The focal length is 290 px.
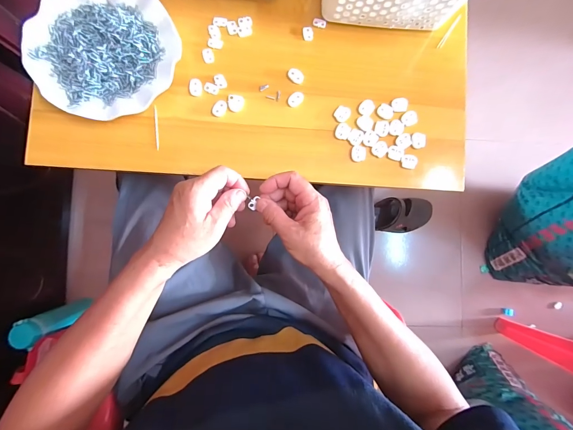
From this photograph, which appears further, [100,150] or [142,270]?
[100,150]

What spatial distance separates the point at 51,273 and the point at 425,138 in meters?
0.931

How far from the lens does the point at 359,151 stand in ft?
1.317

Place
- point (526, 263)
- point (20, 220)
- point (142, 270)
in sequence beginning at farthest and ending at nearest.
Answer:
point (526, 263)
point (20, 220)
point (142, 270)

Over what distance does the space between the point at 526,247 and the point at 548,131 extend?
325 millimetres

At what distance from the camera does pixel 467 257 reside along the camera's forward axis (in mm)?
905

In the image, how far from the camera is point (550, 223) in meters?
0.684

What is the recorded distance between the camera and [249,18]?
1.338 ft

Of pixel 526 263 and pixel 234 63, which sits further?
pixel 526 263

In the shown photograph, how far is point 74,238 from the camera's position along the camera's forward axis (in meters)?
0.860

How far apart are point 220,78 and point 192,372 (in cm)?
38.6

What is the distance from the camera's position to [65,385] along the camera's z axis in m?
0.293

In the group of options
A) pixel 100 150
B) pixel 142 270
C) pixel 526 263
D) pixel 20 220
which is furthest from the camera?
pixel 526 263

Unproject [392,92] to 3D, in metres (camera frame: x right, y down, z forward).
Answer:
(0.155, -0.178, 0.415)

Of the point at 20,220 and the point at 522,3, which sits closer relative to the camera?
the point at 20,220

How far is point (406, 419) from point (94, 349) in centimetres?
30.8

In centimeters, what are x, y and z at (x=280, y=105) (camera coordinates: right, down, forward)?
(-0.8, -15.4, 40.6)

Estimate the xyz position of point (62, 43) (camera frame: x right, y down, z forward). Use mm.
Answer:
(-288, -222, 379)

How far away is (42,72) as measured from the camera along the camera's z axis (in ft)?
1.231

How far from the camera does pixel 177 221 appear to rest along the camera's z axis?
1.015ft

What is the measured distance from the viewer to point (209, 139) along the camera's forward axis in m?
0.396

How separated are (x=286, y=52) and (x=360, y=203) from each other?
0.865 feet

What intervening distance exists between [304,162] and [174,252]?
0.211m
